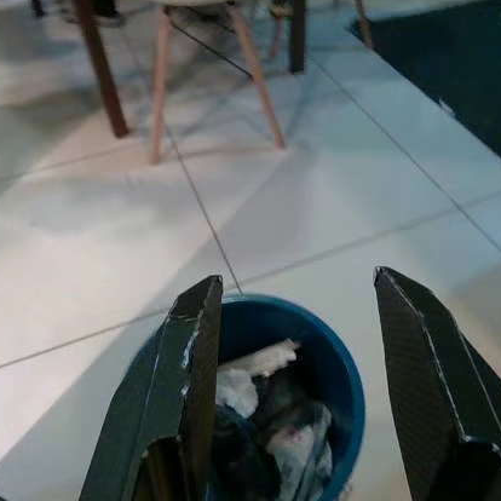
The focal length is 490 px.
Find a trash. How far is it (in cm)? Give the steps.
Location: (235, 389)
Opposite edges: (236, 369), (236, 412)
Size in pixels = 412 - 369 = 43 px
True size ≈ 5.4 cm
Depth = focal length · true size / size in pixels = 490 · 5.4 / 43 = 61.5 cm
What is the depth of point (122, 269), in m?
1.011
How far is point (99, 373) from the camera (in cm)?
86.3
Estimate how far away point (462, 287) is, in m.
0.981
